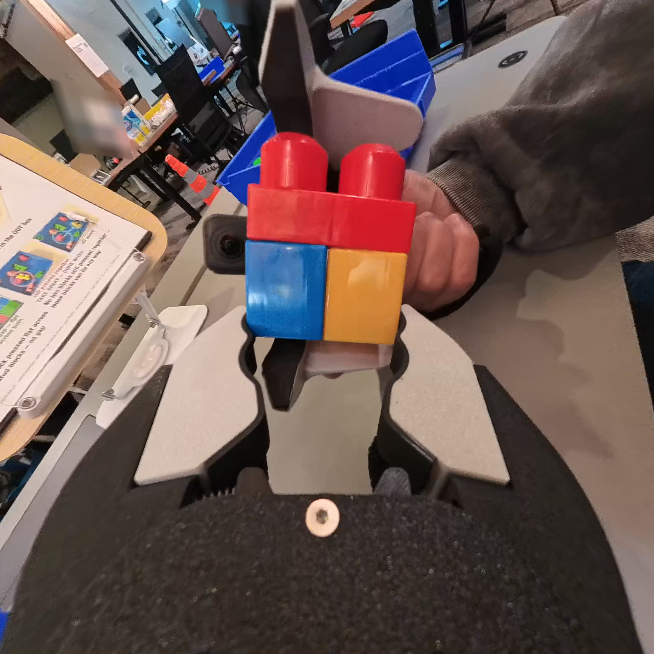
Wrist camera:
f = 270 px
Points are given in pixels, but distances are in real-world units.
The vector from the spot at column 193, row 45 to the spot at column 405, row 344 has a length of 4674mm.
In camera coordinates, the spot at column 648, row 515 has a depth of 137mm.
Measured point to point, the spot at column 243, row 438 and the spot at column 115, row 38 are 7777mm apart.
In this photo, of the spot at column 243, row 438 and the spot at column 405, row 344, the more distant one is the spot at column 405, row 344.
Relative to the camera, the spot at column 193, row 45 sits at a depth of 3121mm.
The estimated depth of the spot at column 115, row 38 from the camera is 4754mm.
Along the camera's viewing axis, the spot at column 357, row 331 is 115mm out.
